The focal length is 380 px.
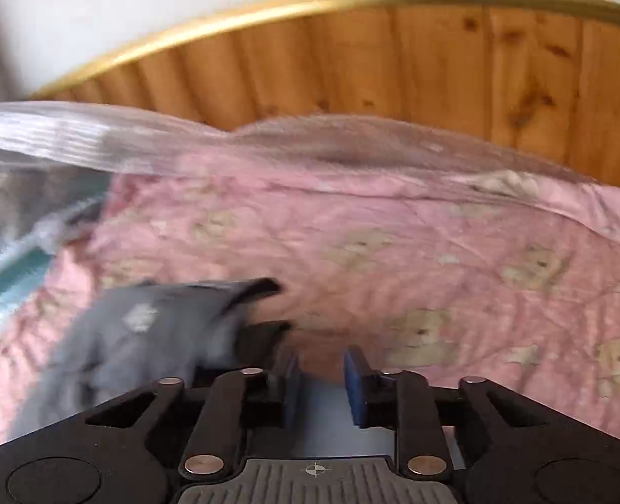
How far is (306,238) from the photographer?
1.406 ft

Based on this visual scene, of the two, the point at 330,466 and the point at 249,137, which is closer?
the point at 330,466

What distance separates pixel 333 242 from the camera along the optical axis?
0.417 m

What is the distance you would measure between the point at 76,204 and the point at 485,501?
623mm

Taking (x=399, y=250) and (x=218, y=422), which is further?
(x=399, y=250)

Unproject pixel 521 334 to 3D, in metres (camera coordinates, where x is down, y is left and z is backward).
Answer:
(0.069, -0.185, -0.287)

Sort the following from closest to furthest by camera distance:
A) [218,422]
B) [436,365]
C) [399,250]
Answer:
[218,422]
[436,365]
[399,250]

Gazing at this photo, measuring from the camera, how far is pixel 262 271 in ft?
1.329

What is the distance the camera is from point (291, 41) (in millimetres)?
376

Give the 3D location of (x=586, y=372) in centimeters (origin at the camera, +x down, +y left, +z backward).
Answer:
(9.6, -23.4, -24.3)

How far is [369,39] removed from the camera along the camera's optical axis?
0.363 metres

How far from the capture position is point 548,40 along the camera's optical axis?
12.62 inches

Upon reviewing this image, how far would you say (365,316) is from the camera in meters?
0.338

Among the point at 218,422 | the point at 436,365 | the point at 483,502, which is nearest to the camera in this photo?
the point at 483,502

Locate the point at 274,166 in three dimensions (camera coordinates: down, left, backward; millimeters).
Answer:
(-102, 43, -440)

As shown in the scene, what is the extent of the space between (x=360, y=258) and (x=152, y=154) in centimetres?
27.7

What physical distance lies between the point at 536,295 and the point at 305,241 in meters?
0.255

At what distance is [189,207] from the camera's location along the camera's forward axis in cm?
47.3

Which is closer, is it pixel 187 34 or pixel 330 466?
pixel 330 466

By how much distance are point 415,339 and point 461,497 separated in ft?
0.889

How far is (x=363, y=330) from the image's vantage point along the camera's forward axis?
325 mm

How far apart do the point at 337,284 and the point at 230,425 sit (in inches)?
12.12

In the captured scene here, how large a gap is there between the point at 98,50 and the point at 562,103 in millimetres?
616
